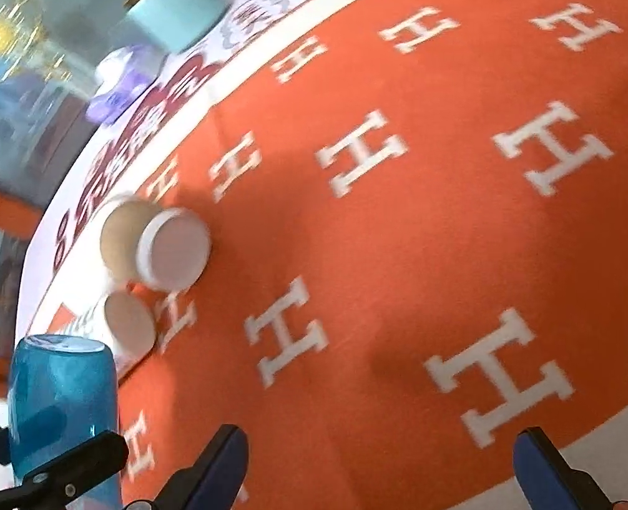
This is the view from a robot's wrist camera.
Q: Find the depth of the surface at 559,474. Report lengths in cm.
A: 7.0 centimeters
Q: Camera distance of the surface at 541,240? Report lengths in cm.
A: 15.4 centimeters
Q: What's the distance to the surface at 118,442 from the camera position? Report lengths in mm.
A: 142 millimeters
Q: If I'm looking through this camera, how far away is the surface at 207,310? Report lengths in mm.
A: 261 millimeters
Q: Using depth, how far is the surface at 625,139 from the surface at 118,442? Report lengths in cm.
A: 28.7 centimeters
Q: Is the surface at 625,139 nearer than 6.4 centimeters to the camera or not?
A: no
